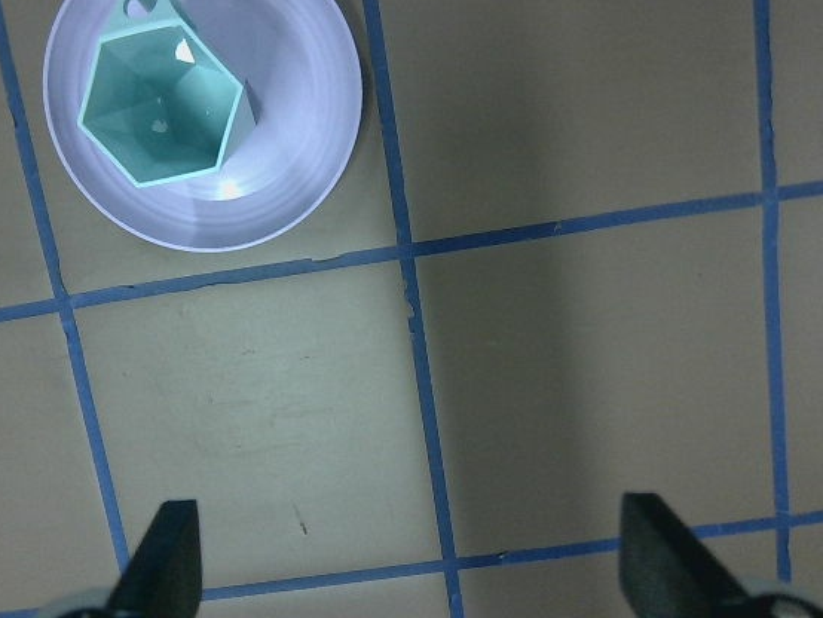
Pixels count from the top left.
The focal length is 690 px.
jaw tips to the plate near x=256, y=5 forward along the approach axis (centimetres)	29.7
L/R of the plate w.r.t. gripper	left
up/down move to align with the plate (tool frame) (centimetres; use signs: + is up)	18.9
